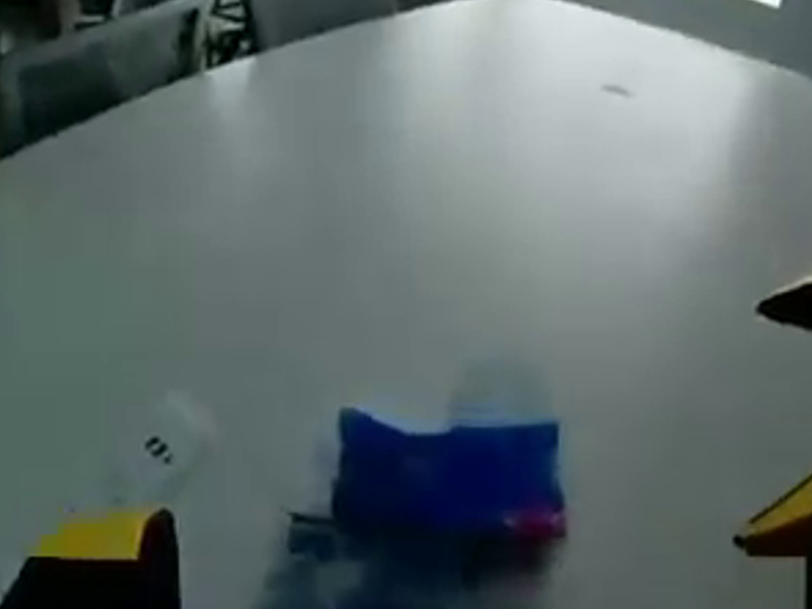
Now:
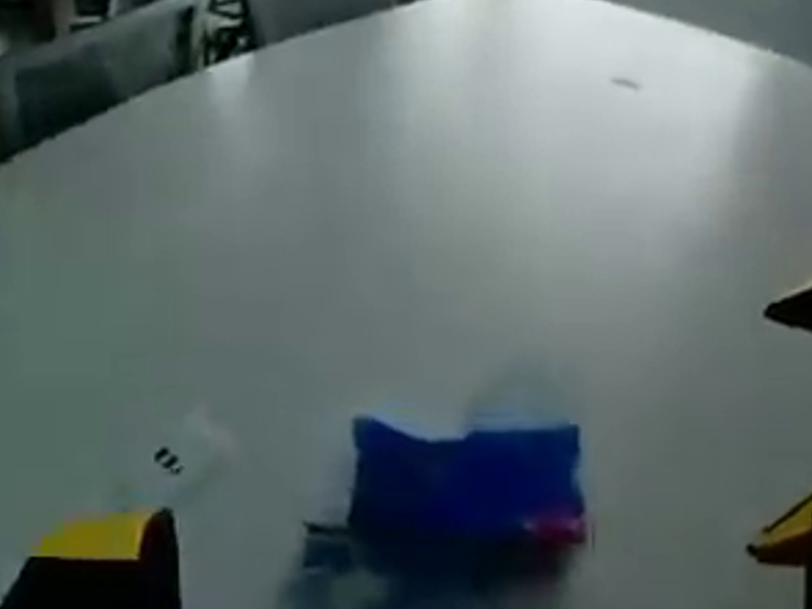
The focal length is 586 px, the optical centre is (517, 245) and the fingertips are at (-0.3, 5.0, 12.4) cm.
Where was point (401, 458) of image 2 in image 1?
[386, 451]
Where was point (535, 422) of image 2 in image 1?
[517, 419]
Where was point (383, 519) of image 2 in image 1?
[368, 510]
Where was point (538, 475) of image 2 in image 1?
[517, 470]
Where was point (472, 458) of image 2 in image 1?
[454, 452]
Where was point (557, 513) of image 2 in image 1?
[537, 509]
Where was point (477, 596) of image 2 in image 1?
[463, 588]
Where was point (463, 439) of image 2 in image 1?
[446, 433]
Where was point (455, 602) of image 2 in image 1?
[438, 593]
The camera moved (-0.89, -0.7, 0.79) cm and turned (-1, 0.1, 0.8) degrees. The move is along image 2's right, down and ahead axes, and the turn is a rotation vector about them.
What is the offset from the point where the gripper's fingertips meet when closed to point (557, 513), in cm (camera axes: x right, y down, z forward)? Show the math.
In image 1: (537, 509)
Lens distortion: large, but it mostly cancels out here
Corrected for the turn = (537, 509) rotated by (1, -0.1, -0.8) degrees = (539, 496)
Shift in x = 539 - 557 = -18 px
Pixels from centre = 539 - 517 = 22 px
Depth = (focal length * move right - pixels from centre * move ahead) / shift = (586 * (-0.89) - 22 * 0.79) / (-18) = (-521.54 - 17.38) / (-18) = -538.92 / (-18) = 29.9 cm
Right of the camera: about 2.2 cm
Down from the camera: about 14.8 cm
From the fingertips = (right, down, depth) - fingertips = (2.2, 14.8, 29.9) - (-0.3, 5.0, 12.4) = (2.5, 9.8, 17.5) cm
Would closing now pinch that exact spot? no
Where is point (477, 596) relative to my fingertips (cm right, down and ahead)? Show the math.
In image 1: (463, 588)
Lens distortion: too large to triangulate
Depth: about 28.4 cm
Right of the camera: about -2.2 cm
Down from the camera: about 19.5 cm
From the fingertips = (right, down, depth) - fingertips = (-2.2, 19.5, 28.4) - (-0.3, 5.0, 12.4) = (-1.9, 14.5, 16.0) cm
Would closing now pinch that exact spot? no
